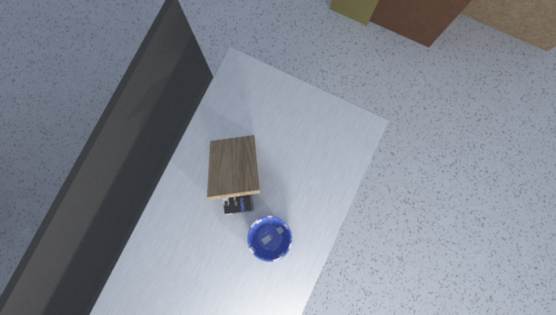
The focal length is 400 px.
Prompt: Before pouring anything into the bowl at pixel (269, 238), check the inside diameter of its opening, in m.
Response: 0.115 metres

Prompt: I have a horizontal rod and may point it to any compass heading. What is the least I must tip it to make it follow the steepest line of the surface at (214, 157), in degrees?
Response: 44°

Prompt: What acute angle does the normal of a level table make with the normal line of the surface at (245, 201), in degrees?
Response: 0°

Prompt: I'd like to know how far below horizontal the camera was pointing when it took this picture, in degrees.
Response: 82°

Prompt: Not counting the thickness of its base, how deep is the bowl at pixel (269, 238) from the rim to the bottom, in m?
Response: 0.055 metres

